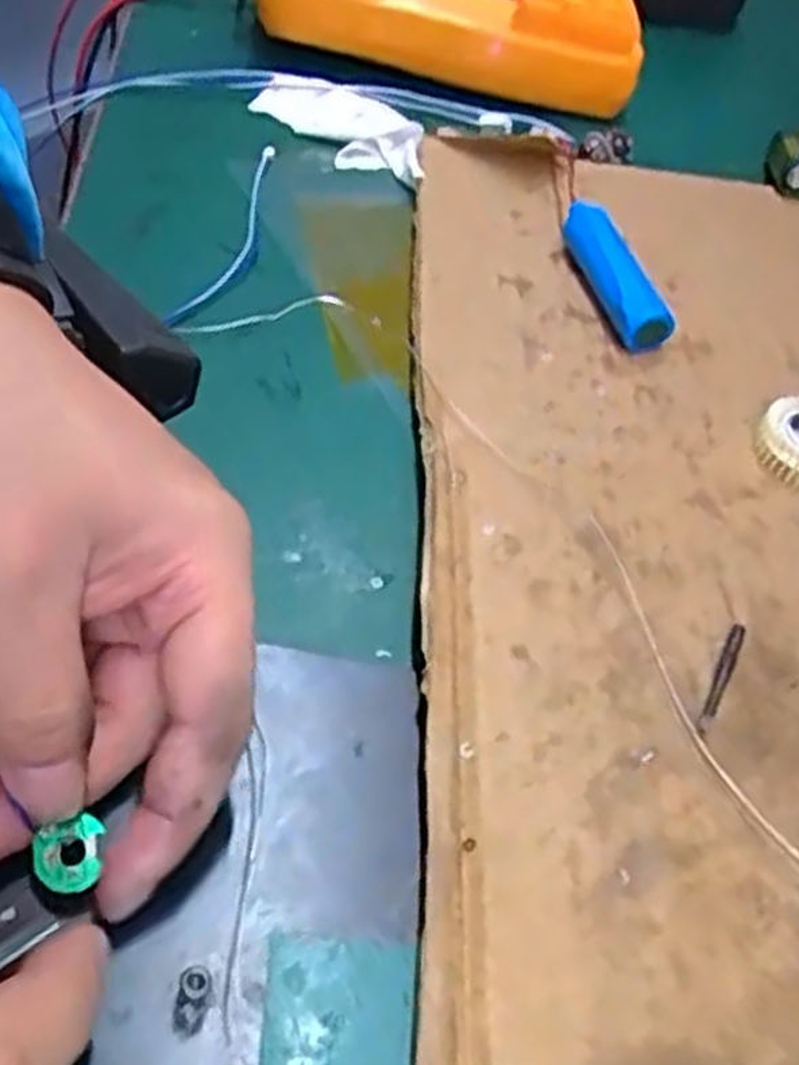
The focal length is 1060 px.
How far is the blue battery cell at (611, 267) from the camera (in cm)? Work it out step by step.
Opposite edges: (570, 205), (659, 348)
Physical size ≈ 6.3 cm
Size in the image = √((659 − 570)² + (348 − 205)²) = 168 px
Distance from the camera = focal length × physical size ÷ size in the image = 1060 × 6.3 ÷ 168 = 39.8 cm
